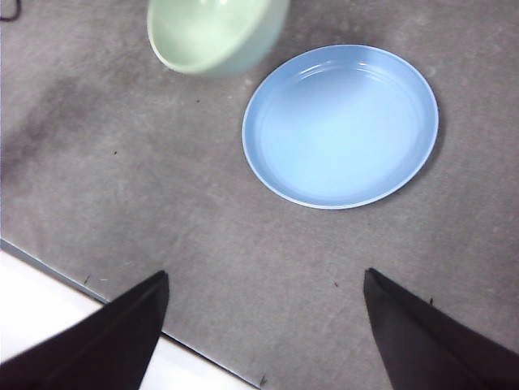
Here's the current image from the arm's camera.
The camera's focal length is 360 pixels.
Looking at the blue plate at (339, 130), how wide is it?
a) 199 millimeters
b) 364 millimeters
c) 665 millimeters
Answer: a) 199 millimeters
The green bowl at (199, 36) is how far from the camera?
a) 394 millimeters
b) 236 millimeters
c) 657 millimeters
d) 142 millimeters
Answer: a) 394 millimeters
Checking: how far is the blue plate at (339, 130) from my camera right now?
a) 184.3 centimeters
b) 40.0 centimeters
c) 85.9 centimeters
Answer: b) 40.0 centimeters
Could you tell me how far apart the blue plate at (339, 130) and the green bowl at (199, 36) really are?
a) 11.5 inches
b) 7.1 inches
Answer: b) 7.1 inches
